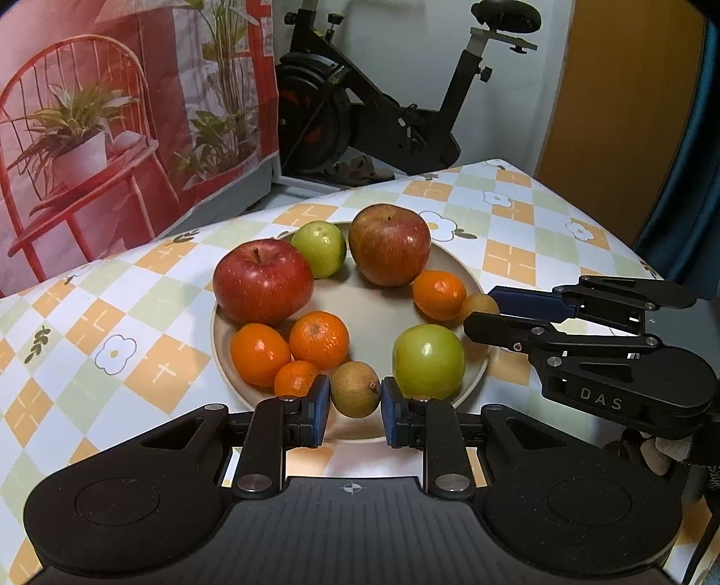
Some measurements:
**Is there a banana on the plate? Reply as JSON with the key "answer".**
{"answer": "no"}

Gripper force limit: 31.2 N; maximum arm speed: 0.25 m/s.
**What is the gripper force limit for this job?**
The gripper force limit is 31.2 N.

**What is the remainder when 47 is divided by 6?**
The remainder is 5.

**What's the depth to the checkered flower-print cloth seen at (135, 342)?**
~9 inches

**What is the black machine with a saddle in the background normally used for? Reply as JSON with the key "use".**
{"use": "indoor cycling exercise"}

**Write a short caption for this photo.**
Robot grippers reach over a plate of mixed fruit on a checkered tablecloth.

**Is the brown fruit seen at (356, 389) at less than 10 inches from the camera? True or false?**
true

